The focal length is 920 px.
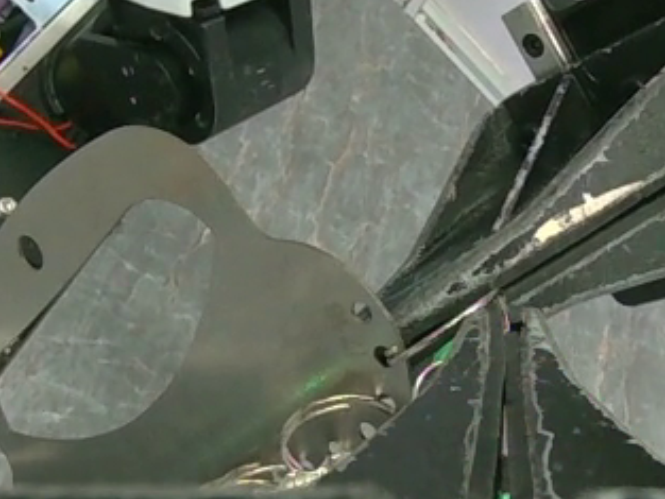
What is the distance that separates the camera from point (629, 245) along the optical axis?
0.521 feet

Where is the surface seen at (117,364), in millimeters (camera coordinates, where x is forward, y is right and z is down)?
(509, -107, 59)

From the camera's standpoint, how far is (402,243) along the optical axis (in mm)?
637

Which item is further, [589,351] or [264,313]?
[589,351]

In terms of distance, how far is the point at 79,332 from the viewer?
1.644ft

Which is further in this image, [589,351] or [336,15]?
[589,351]

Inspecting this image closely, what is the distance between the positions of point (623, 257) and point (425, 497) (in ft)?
0.312

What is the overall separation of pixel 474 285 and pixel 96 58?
0.322 meters

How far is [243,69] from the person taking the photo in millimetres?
424

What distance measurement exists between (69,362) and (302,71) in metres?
0.187

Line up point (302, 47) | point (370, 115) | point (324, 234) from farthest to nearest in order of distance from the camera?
point (370, 115) > point (324, 234) > point (302, 47)

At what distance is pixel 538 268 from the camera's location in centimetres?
16.2

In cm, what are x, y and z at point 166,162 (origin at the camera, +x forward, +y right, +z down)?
(18.8, -3.1, -1.7)

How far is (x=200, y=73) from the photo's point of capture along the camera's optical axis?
1.356ft

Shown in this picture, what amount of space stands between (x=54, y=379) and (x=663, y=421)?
50.5cm

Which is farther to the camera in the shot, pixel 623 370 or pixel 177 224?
pixel 623 370

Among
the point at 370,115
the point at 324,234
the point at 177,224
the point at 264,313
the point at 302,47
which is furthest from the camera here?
the point at 370,115

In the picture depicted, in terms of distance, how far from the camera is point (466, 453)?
8.8cm

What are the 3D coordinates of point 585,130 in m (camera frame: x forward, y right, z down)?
(0.193, 0.055, -0.026)

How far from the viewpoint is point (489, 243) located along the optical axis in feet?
0.542

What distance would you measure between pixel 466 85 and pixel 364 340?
56.6 centimetres

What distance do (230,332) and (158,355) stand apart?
342mm

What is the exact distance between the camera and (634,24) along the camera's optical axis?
201mm
